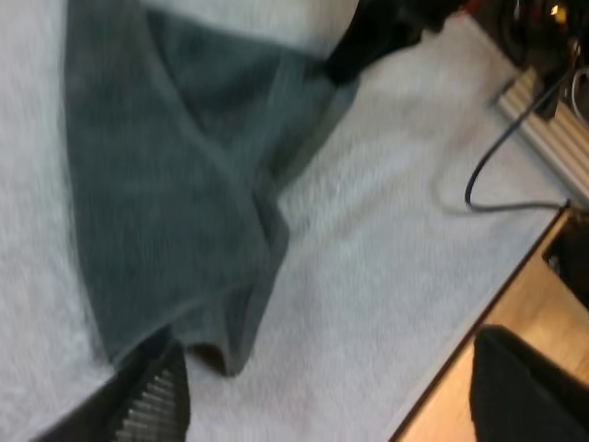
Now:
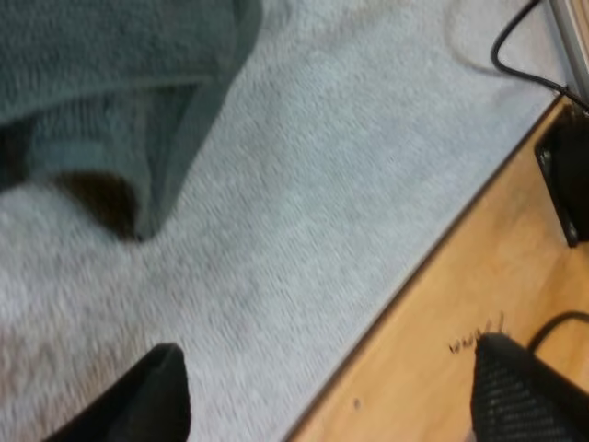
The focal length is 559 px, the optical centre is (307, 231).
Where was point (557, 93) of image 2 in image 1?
[557, 210]
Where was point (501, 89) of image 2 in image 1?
[495, 222]
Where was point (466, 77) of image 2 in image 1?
[459, 221]
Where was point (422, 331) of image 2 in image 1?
[456, 414]
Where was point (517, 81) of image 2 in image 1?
[511, 212]
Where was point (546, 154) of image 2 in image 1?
[553, 258]
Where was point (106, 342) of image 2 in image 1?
[221, 435]
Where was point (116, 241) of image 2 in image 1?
[221, 377]
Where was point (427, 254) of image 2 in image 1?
[449, 355]
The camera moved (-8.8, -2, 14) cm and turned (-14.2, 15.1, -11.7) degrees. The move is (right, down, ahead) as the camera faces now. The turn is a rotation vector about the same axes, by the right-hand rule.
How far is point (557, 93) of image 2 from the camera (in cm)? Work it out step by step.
Same point in image 1: (557, 210)
Lens distortion: small
With the camera's turn undone = (557, 210) rotated by (14.2, -15.1, 11.7) degrees = (413, 110)
Disparity in x = 413 - 557 = -144 px
Pixels from centre = 413 - 307 = 106 px
Depth = (focal length * move right - pixels from centre * move ahead) / disparity = (559 * (-8.8) - 106 * 14) / (-144) = (-4919.2 - 1484) / (-144) = -6403.2 / (-144) = 44.5 cm
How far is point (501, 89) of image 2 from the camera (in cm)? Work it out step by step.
Same point in image 1: (495, 222)
Lens distortion: small
With the camera's turn undone = (495, 222) rotated by (14.2, -15.1, 11.7) degrees = (356, 108)
Disparity in x = 356 - 501 = -145 px
Pixels from centre = 356 - 307 = 49 px
Depth = (focal length * move right - pixels from centre * move ahead) / disparity = (559 * (-8.8) - 49 * 14) / (-145) = (-4919.2 - 686) / (-145) = -5605.2 / (-145) = 38.7 cm
